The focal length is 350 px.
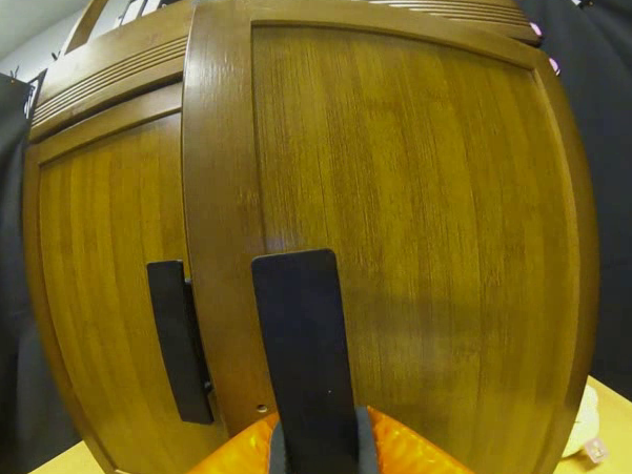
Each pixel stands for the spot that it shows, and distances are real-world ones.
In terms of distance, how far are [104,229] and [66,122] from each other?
0.162 metres

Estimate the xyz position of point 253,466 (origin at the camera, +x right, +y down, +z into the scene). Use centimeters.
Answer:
(-2.1, 8.4, 8.5)

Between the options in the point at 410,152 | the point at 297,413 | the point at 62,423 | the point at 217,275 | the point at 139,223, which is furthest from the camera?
the point at 62,423

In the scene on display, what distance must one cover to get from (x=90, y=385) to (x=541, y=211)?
1.535 ft

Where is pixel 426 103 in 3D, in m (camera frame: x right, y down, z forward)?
(0.068, -0.097, 0.189)

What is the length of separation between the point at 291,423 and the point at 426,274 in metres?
0.116

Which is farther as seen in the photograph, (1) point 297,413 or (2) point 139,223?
(2) point 139,223

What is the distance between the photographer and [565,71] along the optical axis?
2.086 feet

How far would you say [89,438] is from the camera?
11.50 inches

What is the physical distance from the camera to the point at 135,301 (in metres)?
0.270

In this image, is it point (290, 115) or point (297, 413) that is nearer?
point (297, 413)

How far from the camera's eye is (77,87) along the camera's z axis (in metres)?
0.288

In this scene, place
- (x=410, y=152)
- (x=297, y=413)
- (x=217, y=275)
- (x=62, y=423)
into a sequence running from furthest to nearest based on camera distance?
(x=62, y=423) → (x=410, y=152) → (x=217, y=275) → (x=297, y=413)

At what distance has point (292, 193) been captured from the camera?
17.0 cm

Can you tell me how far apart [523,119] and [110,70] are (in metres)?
0.398

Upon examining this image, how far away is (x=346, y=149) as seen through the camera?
17.7cm

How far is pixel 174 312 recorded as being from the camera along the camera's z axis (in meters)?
0.231

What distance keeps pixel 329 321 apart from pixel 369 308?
2.21 inches

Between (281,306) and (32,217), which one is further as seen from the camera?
(32,217)

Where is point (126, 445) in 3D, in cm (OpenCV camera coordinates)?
(-23.4, 27.8, 28.6)

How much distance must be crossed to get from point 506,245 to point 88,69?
467mm

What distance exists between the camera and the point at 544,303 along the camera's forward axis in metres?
0.196

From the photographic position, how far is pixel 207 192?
0.157m
